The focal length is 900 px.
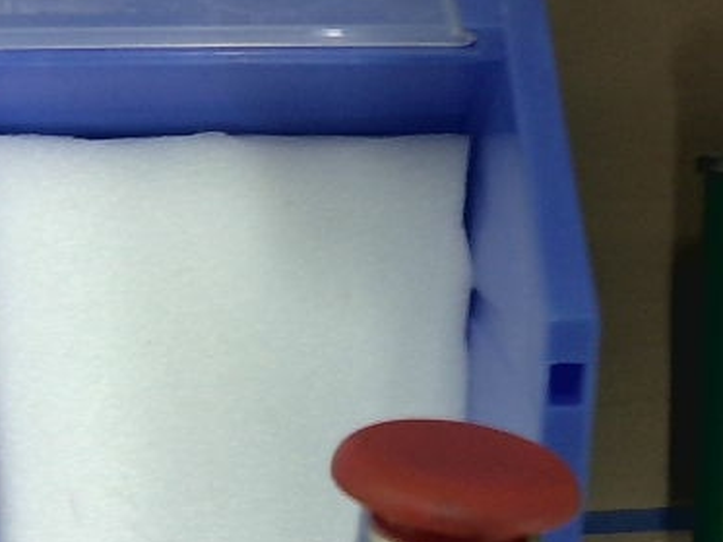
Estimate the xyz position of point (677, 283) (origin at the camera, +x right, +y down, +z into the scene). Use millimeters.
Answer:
(119, 5, 339)

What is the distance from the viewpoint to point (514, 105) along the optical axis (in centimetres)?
24.5

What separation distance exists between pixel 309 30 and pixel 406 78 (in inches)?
1.25

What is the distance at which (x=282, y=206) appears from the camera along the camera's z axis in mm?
295

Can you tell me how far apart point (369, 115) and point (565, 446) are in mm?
130

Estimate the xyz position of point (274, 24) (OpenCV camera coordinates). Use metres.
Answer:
(-0.026, -0.073, 0.268)

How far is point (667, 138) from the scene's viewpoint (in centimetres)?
33.2

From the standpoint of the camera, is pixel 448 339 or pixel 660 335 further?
pixel 660 335

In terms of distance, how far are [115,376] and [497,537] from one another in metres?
0.192

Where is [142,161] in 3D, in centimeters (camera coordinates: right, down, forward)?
(-7.1, -3.5, 29.3)

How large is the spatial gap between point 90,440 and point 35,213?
0.255 feet

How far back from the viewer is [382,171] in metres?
0.295

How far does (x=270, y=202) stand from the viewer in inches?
11.59

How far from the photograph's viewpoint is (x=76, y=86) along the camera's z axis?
0.899ft

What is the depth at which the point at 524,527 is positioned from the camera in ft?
0.454

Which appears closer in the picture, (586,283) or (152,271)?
(586,283)

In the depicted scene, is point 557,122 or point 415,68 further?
point 415,68

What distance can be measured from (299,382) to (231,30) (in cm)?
11.4

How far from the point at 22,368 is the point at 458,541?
0.206 metres

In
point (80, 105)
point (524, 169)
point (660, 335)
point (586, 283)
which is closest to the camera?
point (586, 283)

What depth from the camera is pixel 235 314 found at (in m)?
0.298

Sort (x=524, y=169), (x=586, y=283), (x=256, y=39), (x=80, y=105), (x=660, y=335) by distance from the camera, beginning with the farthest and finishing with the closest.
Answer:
1. (x=660, y=335)
2. (x=80, y=105)
3. (x=256, y=39)
4. (x=524, y=169)
5. (x=586, y=283)

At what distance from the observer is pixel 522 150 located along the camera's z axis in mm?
234
